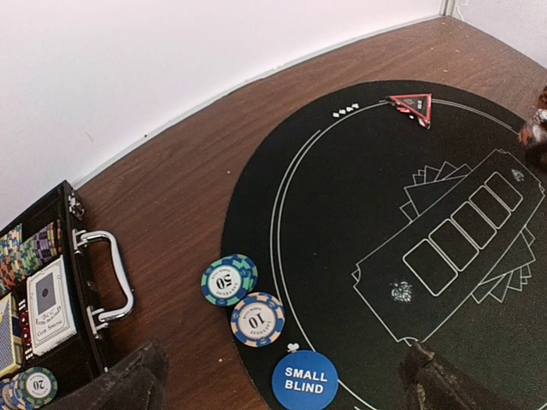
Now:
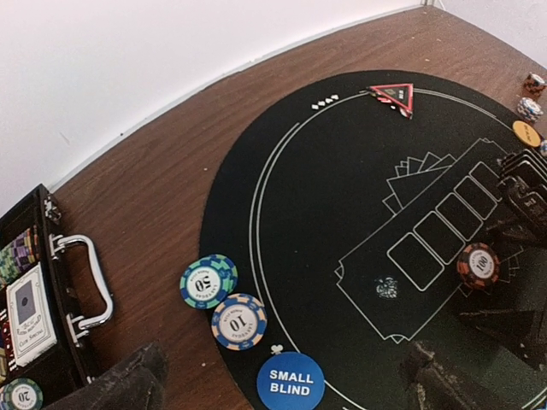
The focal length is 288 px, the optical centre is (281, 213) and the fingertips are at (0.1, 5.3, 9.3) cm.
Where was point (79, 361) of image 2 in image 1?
[98, 353]
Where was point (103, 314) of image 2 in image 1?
[124, 308]
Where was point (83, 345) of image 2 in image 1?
[102, 337]
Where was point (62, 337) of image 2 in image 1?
[82, 329]
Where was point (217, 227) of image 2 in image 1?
[239, 228]
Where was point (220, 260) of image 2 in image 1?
[241, 259]
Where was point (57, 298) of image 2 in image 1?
[78, 291]
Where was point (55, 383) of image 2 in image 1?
[71, 373]
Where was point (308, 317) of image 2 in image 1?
[324, 317]
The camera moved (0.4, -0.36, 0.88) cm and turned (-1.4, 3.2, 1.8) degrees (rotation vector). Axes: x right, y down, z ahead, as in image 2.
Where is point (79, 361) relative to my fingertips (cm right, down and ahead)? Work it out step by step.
In image 1: (98, 353)
Lens distortion: too large to triangulate
Estimated depth ~ 16.7 cm
Right of the camera ~ -15.7 cm
Down from the camera ~ 11.6 cm
Offset = (right, down, depth) - fingertips = (-15.7, 11.6, 16.7) - (0.1, 5.3, 9.3) = (-15.8, 6.3, 7.4) cm
Between the fingers? no
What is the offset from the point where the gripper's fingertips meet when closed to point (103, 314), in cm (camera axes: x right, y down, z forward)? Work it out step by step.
In image 1: (124, 308)
Lens distortion: too large to triangulate
Estimated depth ~ 20.4 cm
Right of the camera ~ -15.1 cm
Down from the camera ~ 8.6 cm
Offset = (right, down, depth) - fingertips = (-15.1, 8.6, 20.4) - (0.1, 5.3, 9.3) = (-15.2, 3.3, 11.1) cm
Between the fingers? no
